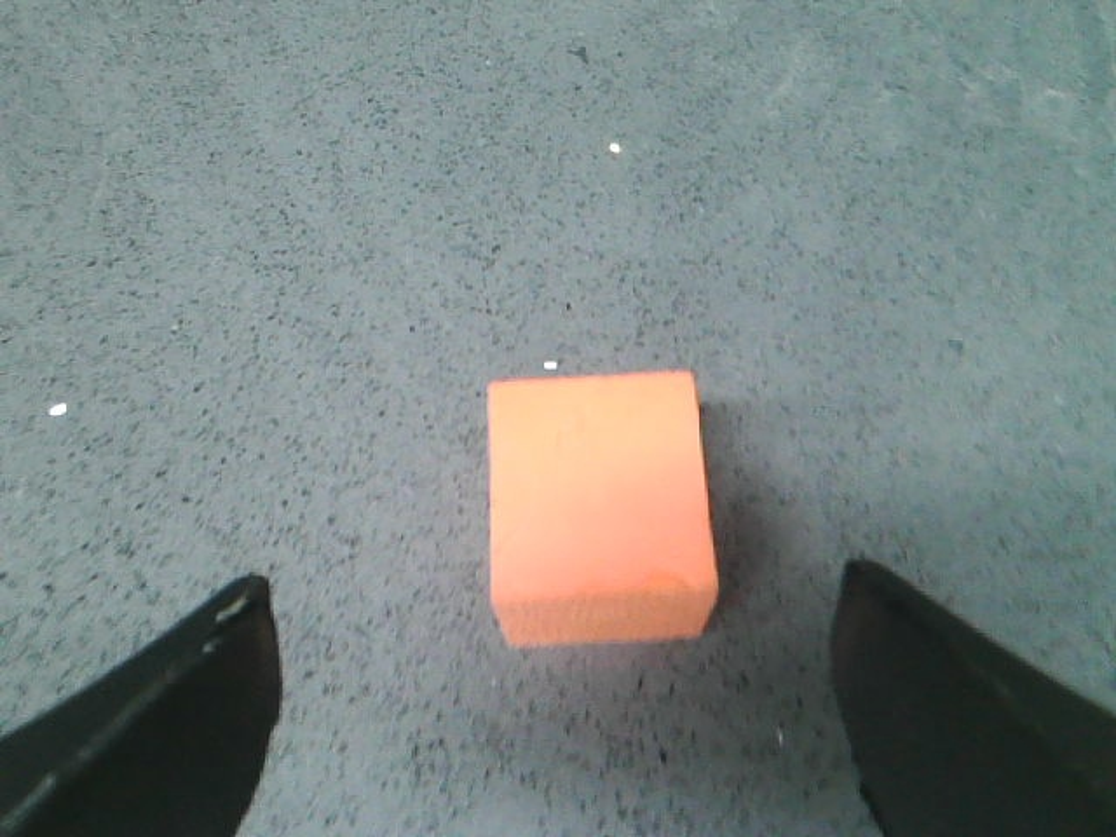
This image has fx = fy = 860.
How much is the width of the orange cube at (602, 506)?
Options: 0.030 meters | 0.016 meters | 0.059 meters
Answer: 0.059 meters
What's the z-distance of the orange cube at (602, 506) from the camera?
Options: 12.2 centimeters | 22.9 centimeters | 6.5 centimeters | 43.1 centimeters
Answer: 22.9 centimeters
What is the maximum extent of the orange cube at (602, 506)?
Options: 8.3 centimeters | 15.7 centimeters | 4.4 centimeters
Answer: 8.3 centimeters
